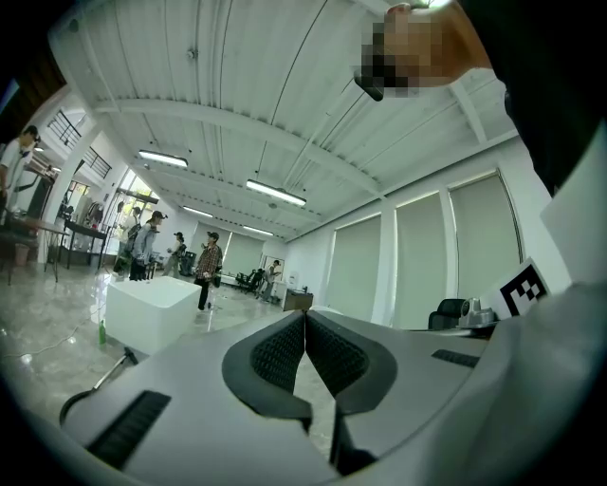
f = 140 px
<question>Depth estimate for the point at (402, 184), please. In feet, please.</question>
<answer>Approx. 6.4 feet.</answer>
<question>Depth estimate for the point at (288, 301), please. In feet, please.</question>
<answer>Approx. 12.4 feet.</answer>
<question>In this picture, how far from the camera is the point at (348, 250)? In feet, please.</question>
<answer>Approx. 10.3 feet.</answer>
<question>Now find how far the point at (274, 141) is from the point at (402, 184). In feet, please.</question>
<answer>Approx. 6.6 feet.</answer>
<question>What's farther from the viewpoint: the point at (384, 154) or the point at (247, 308)?</question>
<answer>The point at (247, 308).</answer>
